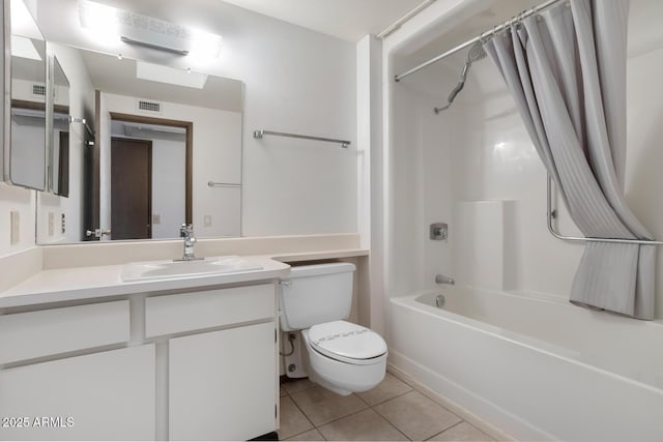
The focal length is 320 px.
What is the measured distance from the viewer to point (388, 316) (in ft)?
7.21

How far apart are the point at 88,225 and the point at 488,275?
99.8 inches

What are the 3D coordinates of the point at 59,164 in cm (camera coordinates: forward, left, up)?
(144, 121, 25)

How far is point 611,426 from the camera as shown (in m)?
1.17

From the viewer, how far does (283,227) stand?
2.06 metres

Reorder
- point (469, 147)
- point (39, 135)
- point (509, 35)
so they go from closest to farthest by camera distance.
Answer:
point (39, 135) < point (509, 35) < point (469, 147)

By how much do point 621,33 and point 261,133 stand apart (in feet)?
5.62

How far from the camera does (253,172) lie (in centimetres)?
197

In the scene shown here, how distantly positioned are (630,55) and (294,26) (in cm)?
198

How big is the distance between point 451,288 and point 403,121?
4.29ft

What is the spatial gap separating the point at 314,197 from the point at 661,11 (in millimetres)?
2132

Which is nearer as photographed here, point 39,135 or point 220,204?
point 39,135

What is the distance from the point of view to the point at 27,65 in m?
1.22

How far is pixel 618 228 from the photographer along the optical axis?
60.1 inches

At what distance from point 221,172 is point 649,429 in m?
2.10

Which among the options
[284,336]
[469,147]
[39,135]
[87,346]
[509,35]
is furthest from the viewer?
[469,147]

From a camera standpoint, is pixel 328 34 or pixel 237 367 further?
pixel 328 34

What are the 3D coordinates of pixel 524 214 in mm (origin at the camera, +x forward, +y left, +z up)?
(2354, -1399, 45)

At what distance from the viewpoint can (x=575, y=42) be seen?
1.39 meters

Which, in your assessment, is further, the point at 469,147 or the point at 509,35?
the point at 469,147

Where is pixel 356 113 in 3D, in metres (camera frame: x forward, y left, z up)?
(2.34, -0.18, 0.78)

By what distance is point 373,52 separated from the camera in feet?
7.35

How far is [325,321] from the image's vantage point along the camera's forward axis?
6.09 ft
